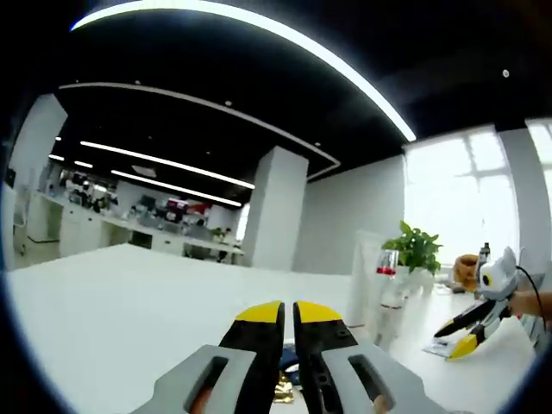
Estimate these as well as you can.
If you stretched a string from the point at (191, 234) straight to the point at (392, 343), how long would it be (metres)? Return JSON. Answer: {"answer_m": 3.824}
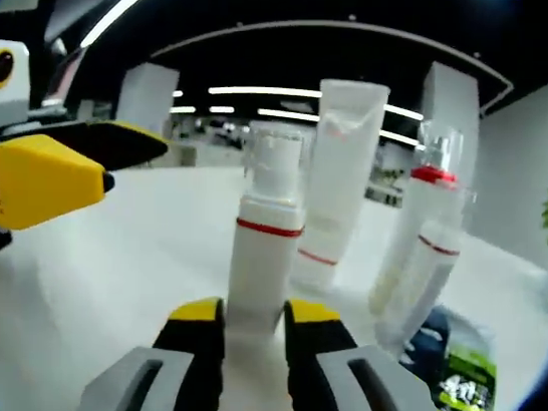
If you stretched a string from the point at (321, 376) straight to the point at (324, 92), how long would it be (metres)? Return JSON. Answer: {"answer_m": 0.192}
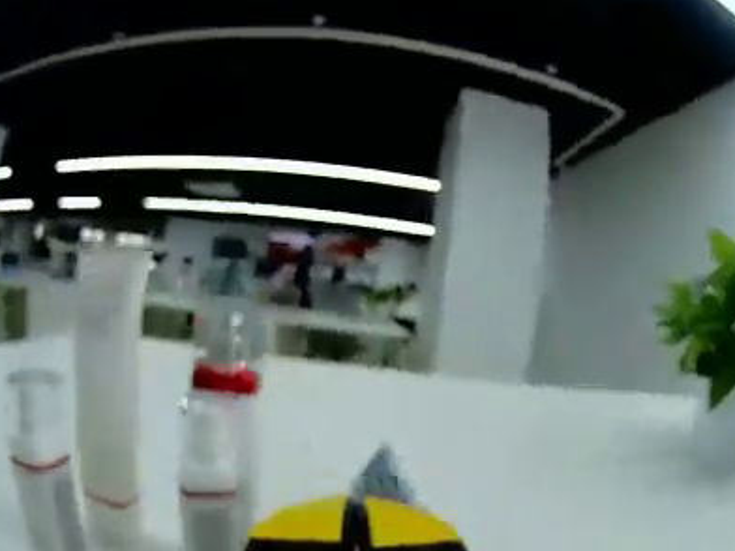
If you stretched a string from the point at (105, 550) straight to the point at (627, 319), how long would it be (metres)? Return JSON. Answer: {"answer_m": 2.913}
